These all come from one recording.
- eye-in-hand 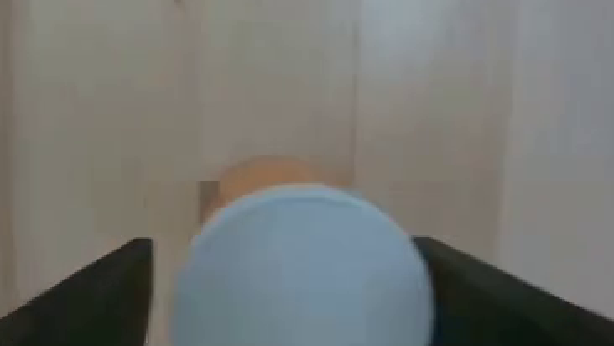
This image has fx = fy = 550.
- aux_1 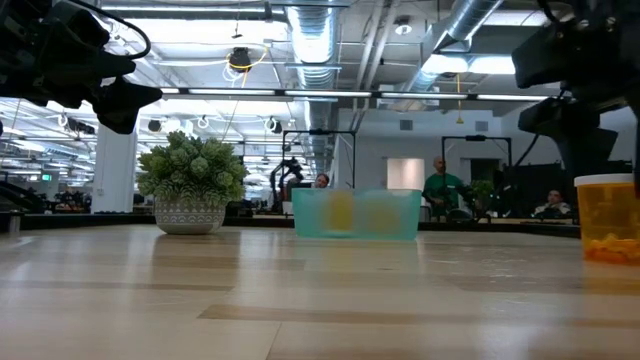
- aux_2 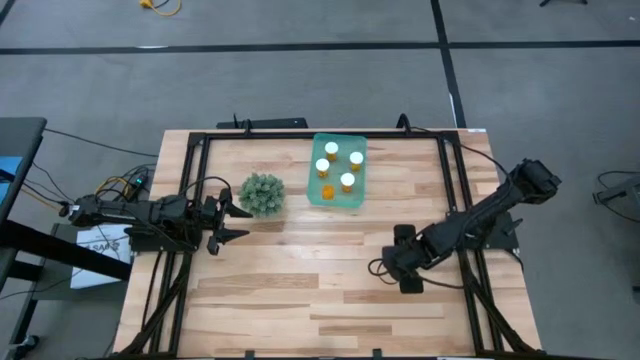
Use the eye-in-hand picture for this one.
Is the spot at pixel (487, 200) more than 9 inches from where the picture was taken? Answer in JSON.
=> {"answer": false}
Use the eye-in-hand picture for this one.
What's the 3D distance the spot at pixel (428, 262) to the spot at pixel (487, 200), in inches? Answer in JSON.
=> {"answer_in": 3}
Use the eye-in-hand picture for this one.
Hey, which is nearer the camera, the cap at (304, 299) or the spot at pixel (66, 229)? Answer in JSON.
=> {"answer": "cap at (304, 299)"}
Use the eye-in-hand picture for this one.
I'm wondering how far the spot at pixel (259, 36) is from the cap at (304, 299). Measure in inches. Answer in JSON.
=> {"answer_in": 3}
